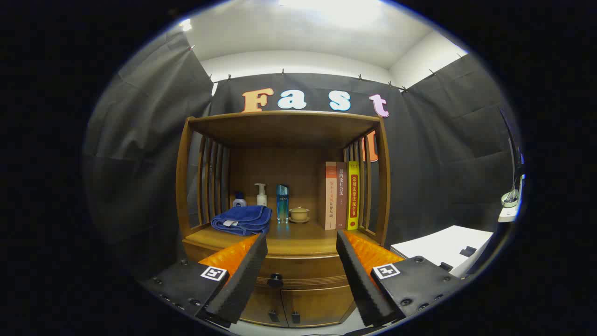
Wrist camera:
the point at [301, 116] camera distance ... 379 mm.
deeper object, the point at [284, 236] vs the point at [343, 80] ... The point at [343, 80].
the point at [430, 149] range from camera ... 1043 mm.
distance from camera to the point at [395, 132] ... 1098 mm.
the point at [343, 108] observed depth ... 1094 mm.
